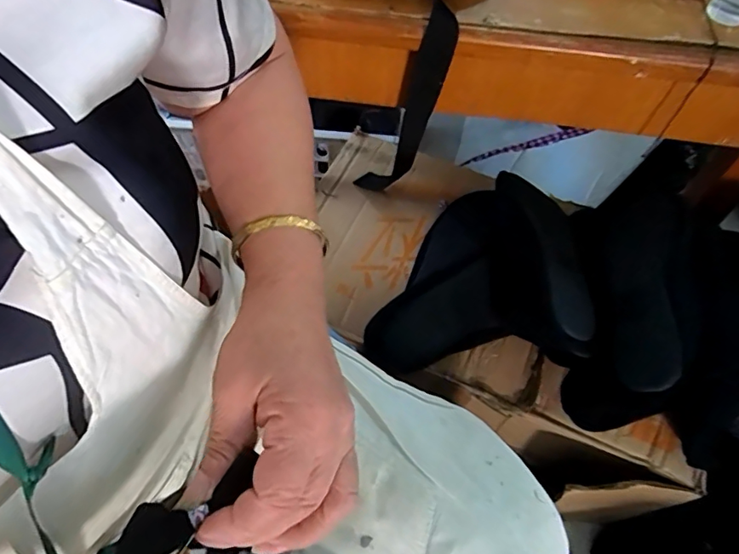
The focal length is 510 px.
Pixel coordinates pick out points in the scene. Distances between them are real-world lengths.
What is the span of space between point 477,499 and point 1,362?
30.9cm

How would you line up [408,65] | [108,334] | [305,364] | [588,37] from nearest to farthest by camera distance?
1. [108,334]
2. [305,364]
3. [588,37]
4. [408,65]

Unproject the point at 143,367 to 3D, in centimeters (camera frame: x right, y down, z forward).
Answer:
(-10.8, 4.3, 25.1)

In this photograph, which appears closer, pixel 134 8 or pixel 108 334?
pixel 134 8

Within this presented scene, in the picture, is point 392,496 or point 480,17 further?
point 480,17

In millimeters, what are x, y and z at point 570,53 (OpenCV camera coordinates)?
(184, -206, 455)

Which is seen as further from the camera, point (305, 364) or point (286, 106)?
point (286, 106)

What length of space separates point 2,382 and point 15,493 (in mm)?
74

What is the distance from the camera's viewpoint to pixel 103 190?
7.56 inches

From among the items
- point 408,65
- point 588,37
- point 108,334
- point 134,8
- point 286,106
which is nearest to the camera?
point 134,8

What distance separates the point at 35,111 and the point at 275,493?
6.88 inches

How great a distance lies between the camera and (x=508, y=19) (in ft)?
1.493

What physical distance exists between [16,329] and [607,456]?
578 millimetres

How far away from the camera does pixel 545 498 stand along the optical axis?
0.392m

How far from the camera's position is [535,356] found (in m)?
0.596

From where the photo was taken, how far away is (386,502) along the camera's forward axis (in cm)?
37.8

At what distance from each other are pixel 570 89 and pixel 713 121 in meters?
0.154

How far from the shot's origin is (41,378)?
203mm

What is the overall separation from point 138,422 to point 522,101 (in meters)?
0.461

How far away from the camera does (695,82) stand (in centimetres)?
46.6

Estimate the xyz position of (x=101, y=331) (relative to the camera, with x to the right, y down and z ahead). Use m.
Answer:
(-0.106, 0.021, 0.208)

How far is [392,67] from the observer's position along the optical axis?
505mm

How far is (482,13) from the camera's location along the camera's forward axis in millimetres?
461
